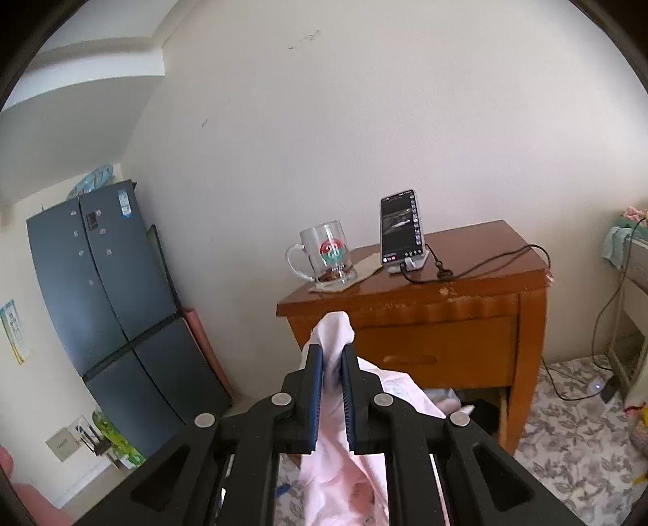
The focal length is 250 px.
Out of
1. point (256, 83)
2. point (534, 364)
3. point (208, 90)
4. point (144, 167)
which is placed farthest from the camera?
point (144, 167)

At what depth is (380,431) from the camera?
0.220 feet

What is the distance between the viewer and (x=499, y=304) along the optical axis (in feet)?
0.972

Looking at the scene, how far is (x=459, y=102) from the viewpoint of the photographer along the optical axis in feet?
1.524

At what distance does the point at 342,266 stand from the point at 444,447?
1.320 ft

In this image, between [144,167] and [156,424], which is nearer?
[156,424]

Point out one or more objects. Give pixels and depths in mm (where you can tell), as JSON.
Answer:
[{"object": "nightstand", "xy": [446, 324], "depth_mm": 355}, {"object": "dark fridge", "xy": [109, 291]}, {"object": "stand", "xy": [416, 262], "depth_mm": 376}, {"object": "glass mug", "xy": [324, 253]}]

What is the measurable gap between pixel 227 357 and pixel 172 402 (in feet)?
1.722

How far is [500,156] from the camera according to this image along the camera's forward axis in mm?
476

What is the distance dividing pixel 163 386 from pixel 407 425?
1659 mm

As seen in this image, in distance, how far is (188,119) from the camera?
35.45 inches

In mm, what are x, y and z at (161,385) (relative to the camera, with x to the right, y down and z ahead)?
(-1033, 631, 1195)

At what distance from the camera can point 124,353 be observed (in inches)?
40.47

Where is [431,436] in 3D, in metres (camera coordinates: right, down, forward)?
(0.032, 0.048, 0.063)

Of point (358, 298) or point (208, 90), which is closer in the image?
point (358, 298)

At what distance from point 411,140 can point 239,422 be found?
0.723 metres

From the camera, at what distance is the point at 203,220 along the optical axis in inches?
43.81

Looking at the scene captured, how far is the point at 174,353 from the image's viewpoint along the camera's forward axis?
52.21 inches
